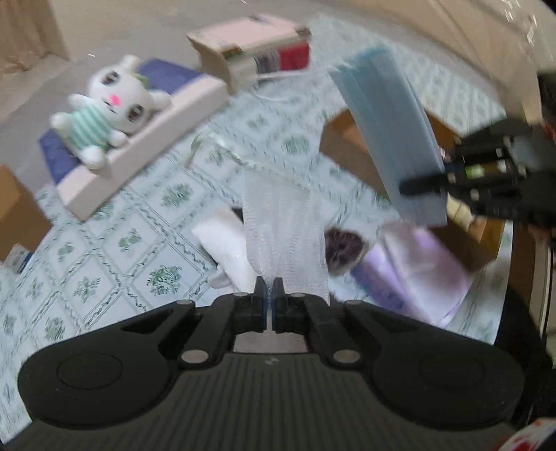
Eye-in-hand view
Q: Find the distance between point 303,155 and point 381,230. (Unit: millimeters) Digits only.
A: 205
Q: Depth reading at point 103,106? (Unit: millimeters) Digits only.
A: 299
Q: Guess how far point 195,288 is from the lens. (Unit: millimeters) Digits only.
A: 311
Q: What is the distance between the camera and point 156,149? (Unit: millimeters) Digits only.
A: 401
Q: From where the camera is, is point 381,230 the more distant one compared to point 303,155? Yes or no?
A: no
